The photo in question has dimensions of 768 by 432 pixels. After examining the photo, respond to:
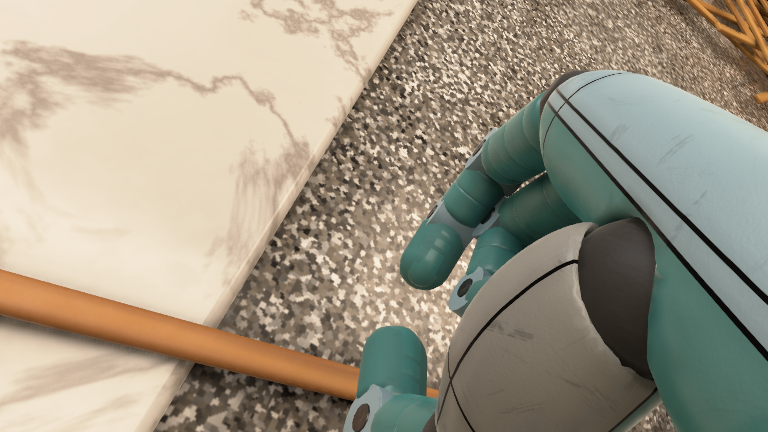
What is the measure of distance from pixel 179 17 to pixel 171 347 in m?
0.24

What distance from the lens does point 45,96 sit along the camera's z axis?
0.31m

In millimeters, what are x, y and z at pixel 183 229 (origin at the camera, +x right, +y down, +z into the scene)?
(-121, 8, 319)

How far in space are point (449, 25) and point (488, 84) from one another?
0.08 m

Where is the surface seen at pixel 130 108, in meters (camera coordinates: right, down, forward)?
(-0.159, -0.067, 0.332)

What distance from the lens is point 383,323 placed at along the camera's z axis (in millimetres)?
385

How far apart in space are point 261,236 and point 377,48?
0.22 metres

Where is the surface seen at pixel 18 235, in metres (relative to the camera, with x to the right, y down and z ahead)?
(-0.188, 0.010, 0.273)

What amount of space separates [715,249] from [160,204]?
0.30 m

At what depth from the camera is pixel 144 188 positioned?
1.038 feet

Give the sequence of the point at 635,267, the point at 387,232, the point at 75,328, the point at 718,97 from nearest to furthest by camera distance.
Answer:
the point at 635,267, the point at 75,328, the point at 387,232, the point at 718,97

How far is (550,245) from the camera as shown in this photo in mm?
92

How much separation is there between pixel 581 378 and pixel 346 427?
0.297 ft

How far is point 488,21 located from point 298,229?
0.39 metres

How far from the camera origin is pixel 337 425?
13.29 inches

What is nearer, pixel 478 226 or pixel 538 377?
pixel 538 377

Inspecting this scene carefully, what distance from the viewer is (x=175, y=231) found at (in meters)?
0.32

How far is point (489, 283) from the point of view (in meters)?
0.10

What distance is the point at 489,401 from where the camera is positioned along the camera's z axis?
9.5 cm

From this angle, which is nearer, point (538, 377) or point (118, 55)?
point (538, 377)

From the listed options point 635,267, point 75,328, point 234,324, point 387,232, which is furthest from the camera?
point 387,232

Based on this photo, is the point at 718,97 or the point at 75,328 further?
the point at 718,97

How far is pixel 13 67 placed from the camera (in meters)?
0.30
